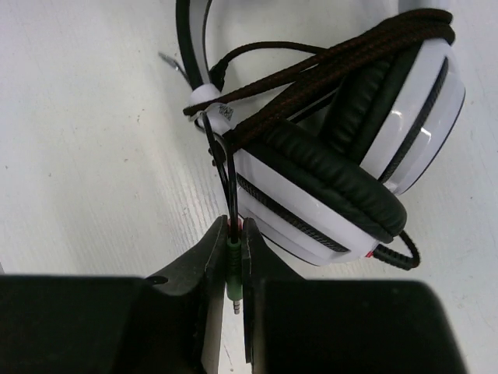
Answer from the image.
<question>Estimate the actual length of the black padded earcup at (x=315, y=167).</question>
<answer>Approx. 0.074 m</answer>
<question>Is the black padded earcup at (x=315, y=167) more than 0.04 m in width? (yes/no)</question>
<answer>No</answer>
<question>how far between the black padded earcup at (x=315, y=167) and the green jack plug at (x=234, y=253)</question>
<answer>Approx. 0.049 m</answer>
